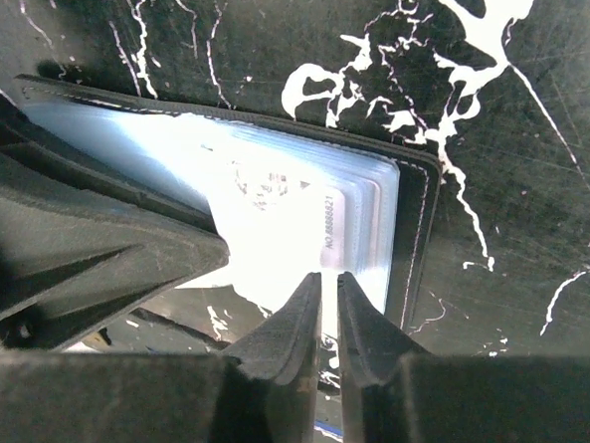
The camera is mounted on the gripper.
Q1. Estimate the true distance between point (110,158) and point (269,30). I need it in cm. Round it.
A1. ~8 cm

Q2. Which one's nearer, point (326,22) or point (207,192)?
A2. Point (326,22)

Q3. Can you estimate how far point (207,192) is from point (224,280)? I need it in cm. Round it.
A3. ~5 cm

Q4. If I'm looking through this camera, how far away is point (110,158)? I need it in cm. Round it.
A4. ~17 cm

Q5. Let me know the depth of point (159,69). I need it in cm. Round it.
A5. ~14 cm

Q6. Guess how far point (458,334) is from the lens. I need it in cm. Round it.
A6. ~18 cm

